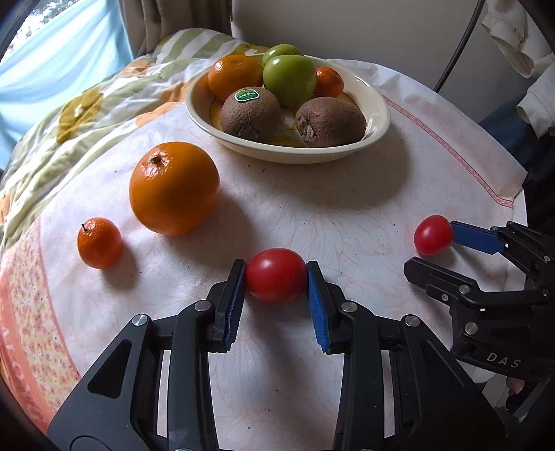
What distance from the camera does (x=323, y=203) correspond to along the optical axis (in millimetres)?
154

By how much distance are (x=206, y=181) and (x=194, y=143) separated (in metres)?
0.08

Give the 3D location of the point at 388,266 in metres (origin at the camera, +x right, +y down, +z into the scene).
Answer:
(0.078, 0.038, 0.131)

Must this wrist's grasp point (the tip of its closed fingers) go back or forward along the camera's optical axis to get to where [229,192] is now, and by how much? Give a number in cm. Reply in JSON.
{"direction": "forward", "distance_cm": 2.3}

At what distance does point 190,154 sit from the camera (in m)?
0.11

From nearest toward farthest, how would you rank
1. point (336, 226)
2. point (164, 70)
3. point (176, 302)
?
point (176, 302) → point (336, 226) → point (164, 70)

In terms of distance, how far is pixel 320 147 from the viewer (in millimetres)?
145

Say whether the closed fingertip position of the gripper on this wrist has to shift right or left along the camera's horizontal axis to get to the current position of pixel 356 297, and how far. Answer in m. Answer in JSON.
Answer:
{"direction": "right", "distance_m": 0.050}

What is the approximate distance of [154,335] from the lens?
62mm

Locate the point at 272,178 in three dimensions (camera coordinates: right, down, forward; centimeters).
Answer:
(-0.3, -2.6, 16.2)

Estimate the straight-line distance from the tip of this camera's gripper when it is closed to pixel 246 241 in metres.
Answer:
0.03

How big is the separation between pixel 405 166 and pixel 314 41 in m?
0.88

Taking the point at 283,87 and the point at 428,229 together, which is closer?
the point at 428,229

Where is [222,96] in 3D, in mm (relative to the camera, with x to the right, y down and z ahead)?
(-52, -113, 182)

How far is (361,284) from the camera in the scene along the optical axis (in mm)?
125

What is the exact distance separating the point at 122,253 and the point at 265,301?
0.11 m

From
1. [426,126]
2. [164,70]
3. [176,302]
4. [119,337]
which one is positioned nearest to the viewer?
[119,337]

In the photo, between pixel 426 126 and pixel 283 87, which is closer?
pixel 283 87

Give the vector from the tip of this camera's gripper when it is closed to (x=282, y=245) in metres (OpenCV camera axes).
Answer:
(0.004, -0.013, 0.006)

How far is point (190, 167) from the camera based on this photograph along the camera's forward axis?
11.0 cm

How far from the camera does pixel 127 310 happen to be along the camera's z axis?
0.10 metres

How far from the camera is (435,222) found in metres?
0.12

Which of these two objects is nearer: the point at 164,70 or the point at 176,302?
the point at 176,302

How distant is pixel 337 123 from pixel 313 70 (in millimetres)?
80

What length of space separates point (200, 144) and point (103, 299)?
0.504 feet

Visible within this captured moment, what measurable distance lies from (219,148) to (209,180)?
67 millimetres

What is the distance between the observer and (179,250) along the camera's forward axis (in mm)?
130
